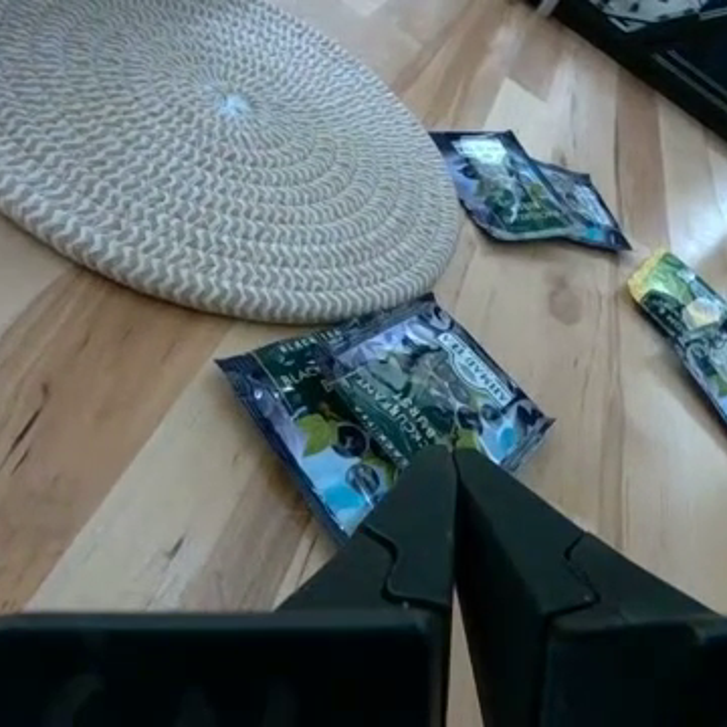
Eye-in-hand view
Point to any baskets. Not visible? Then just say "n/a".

n/a

